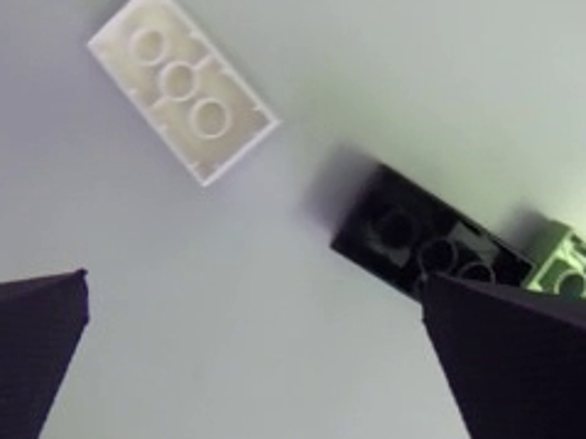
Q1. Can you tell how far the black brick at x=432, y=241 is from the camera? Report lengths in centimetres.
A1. About 17.0 cm from the camera.

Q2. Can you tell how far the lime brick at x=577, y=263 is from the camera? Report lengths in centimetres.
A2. About 16.5 cm from the camera.

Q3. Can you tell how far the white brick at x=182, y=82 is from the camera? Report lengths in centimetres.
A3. About 19.9 cm from the camera.

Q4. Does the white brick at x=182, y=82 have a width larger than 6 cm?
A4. No

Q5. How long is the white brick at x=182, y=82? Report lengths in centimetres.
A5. 7.2 cm or so.

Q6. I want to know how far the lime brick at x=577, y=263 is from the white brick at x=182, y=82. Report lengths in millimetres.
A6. My estimate is 153 mm.

